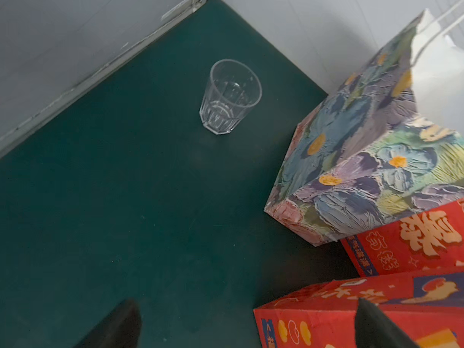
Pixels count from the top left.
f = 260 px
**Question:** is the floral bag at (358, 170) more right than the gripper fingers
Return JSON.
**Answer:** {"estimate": true}

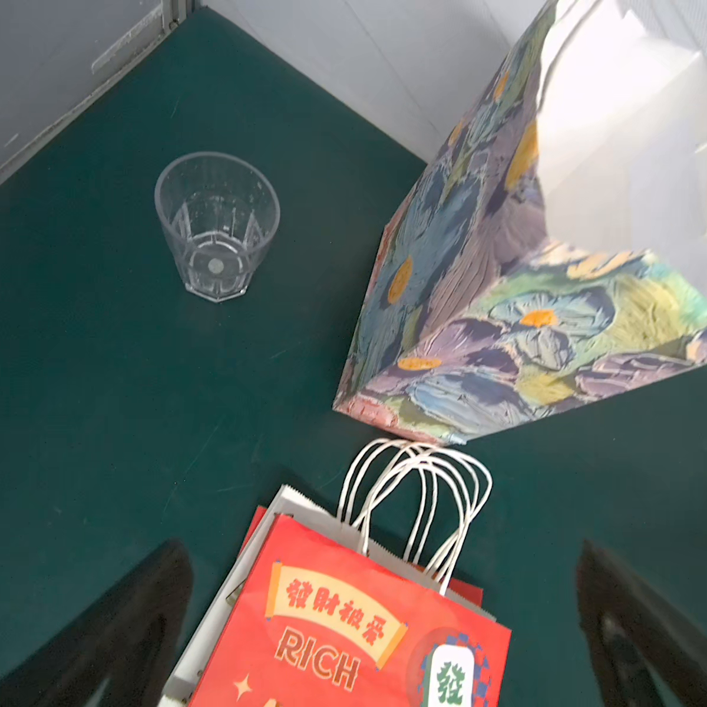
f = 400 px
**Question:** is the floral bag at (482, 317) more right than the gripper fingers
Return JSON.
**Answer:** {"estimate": true}

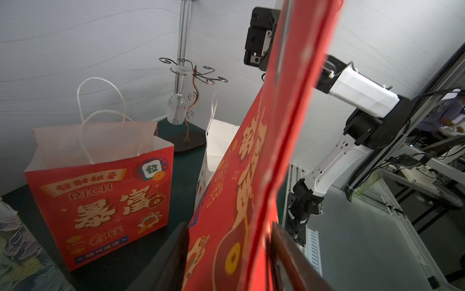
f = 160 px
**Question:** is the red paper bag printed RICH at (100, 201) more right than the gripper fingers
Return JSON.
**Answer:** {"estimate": false}

